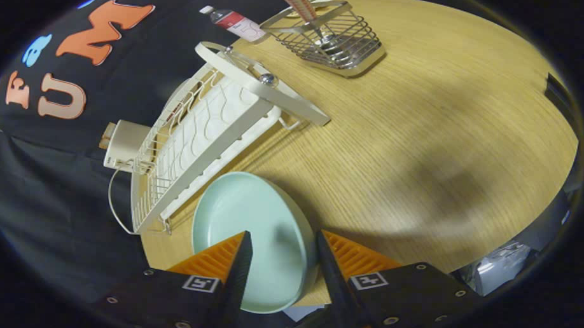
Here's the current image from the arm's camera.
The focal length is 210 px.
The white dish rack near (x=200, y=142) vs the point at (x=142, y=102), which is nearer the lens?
white dish rack near (x=200, y=142)
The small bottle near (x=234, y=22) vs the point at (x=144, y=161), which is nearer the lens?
small bottle near (x=234, y=22)
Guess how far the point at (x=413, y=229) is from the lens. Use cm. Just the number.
13.1
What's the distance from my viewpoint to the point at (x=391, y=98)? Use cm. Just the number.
17.3
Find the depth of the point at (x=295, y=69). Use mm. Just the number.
263
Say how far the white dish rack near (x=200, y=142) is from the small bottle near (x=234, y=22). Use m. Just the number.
0.315
